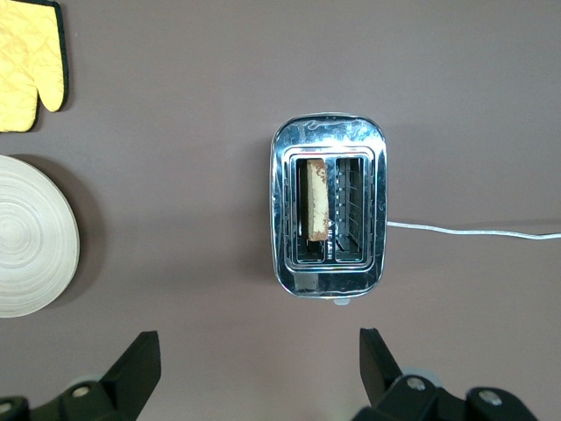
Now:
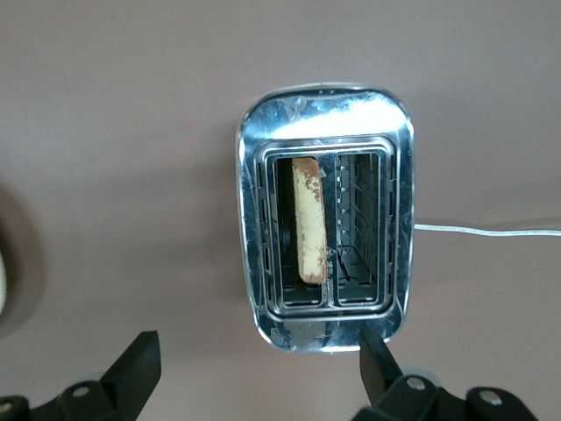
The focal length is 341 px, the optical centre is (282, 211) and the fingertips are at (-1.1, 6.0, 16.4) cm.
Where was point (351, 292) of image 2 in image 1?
[344, 255]
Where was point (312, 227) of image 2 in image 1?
[320, 199]
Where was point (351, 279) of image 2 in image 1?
[345, 250]
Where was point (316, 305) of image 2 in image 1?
[320, 262]
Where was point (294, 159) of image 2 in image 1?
[308, 159]
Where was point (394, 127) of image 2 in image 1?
[373, 141]
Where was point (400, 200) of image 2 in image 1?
[377, 189]
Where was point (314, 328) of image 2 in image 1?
[318, 278]
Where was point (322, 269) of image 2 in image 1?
[325, 228]
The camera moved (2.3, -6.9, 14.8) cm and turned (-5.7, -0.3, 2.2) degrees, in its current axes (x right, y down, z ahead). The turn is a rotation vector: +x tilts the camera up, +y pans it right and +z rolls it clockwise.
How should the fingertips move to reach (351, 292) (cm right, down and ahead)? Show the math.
Same point in image 1: (344, 255)
Lens distortion: small
With the camera's turn undone = (344, 255) rotated by (5.7, 0.3, -2.2) degrees = (346, 218)
Shift in y = 218 - 292 = -74 px
Pixels from centre = 218 - 211 = 7 px
Depth = (focal length * move down - pixels from centre * move ahead) / shift = (341 * (-6.9) - 7 * 14.8) / (-74) = (-2352.9 - 103.6) / (-74) = -2456.5 / (-74) = 33.2 cm
Right of the camera = (x - centre x) * depth / focal length = (351 - 282) * 33.2 / 341 = 6.7 cm
Down from the camera = (y - centre y) * depth / focal length = (292 - 211) * 33.2 / 341 = 7.9 cm
Offset = (right, down, depth) - fingertips = (6.7, 7.9, 33.2) - (-1.1, 6.0, 16.4) = (7.8, 1.9, 16.8) cm
Between the fingers? no
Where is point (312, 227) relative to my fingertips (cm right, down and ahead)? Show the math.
Same point in image 1: (320, 199)
Lens distortion: small
With the camera's turn undone = (320, 199) rotated by (5.7, 0.3, -2.2) degrees = (321, 163)
Shift in y = 163 - 227 = -64 px
Pixels from centre = 163 - 211 = -48 px
Depth = (focal length * move down - pixels from centre * move ahead) / shift = (341 * (-6.9) - (-48) * 14.8) / (-64) = (-2352.9 - (-710.4)) / (-64) = -1642.5 / (-64) = 25.7 cm
Right of the camera = (x - centre x) * depth / focal length = (312 - 282) * 25.7 / 341 = 2.3 cm
Down from the camera = (y - centre y) * depth / focal length = (227 - 211) * 25.7 / 341 = 1.2 cm
Offset = (right, down, depth) - fingertips = (2.3, 1.2, 25.7) - (-1.1, 6.0, 16.4) = (3.4, -4.8, 9.3) cm
Between the fingers? no
